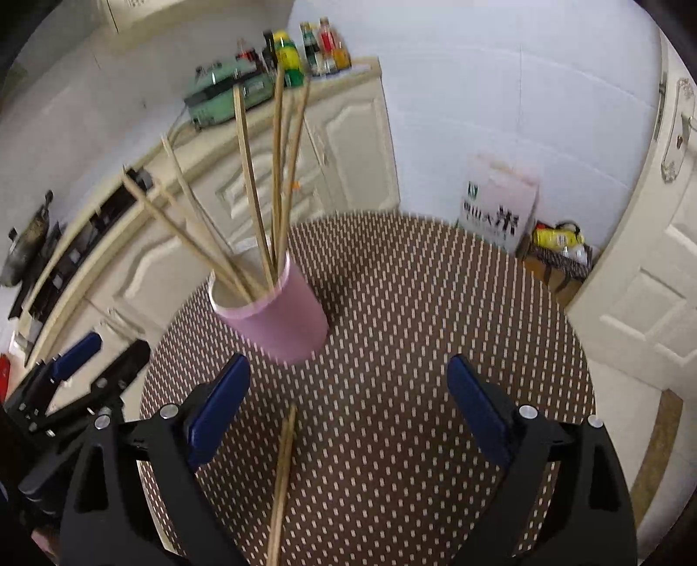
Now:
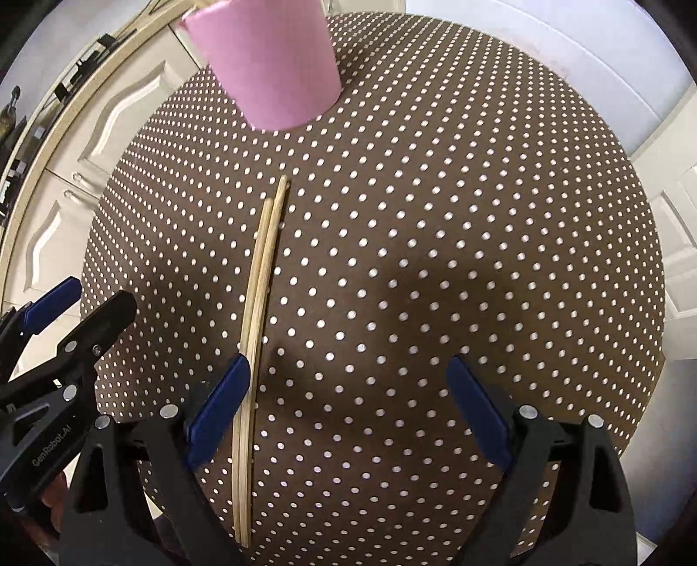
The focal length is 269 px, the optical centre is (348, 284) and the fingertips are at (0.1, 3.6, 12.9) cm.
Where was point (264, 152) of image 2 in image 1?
[279, 379]
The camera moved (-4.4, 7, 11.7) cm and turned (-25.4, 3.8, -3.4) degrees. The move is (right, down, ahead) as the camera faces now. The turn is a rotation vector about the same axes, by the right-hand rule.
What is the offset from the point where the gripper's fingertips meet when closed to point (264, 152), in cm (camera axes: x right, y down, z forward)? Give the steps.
Match in image 1: (279, 379)
Lens distortion: too large to triangulate
Depth ≈ 15.5 cm
Right of the camera ≈ -5.5 cm
Down from the camera ≈ -8.7 cm
Offset = (right, down, depth) - fingertips = (-5.5, -8.7, 15.5) - (0.1, 3.6, 12.9) = (-5.6, -12.3, 2.6) cm
Would closing now pinch that exact spot? no
